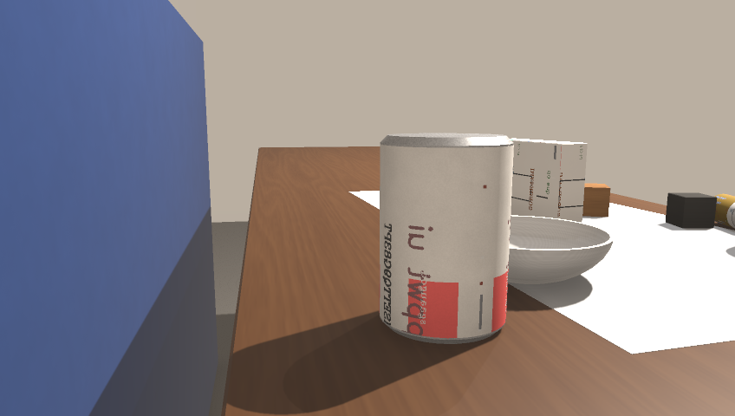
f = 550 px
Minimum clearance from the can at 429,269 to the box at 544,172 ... 26.4 cm
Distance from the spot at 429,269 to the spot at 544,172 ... 35.3 cm
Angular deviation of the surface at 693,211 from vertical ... 0°
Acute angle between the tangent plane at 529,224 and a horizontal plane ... 68°
